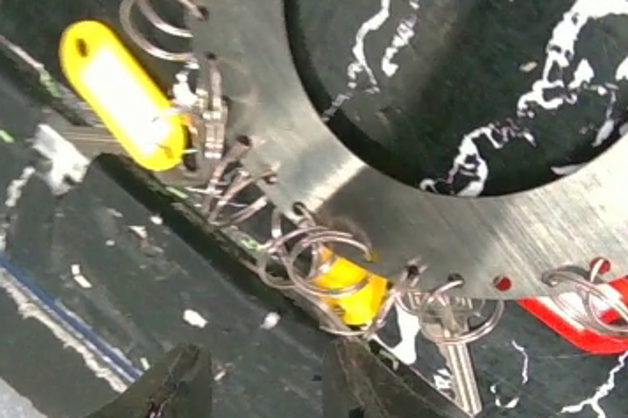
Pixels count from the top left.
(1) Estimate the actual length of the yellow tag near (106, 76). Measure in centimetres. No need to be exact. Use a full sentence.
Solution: Tip to tip, the yellow tag near (106, 76) measures about 5 cm.
